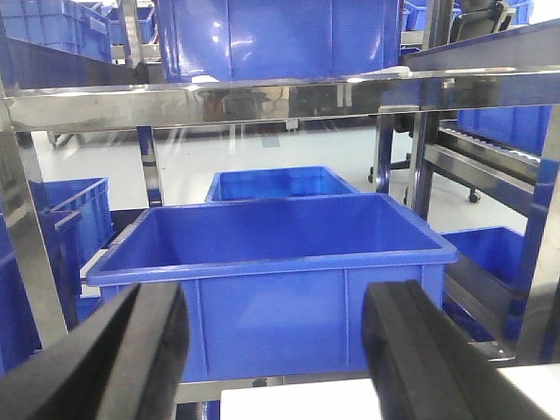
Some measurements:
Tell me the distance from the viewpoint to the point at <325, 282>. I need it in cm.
60.1 centimetres.

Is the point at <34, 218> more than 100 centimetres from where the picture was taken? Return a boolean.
False

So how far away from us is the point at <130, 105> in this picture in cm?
48.3 centimetres.

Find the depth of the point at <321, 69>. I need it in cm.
86.9 centimetres.

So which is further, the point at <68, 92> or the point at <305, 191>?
The point at <305, 191>.

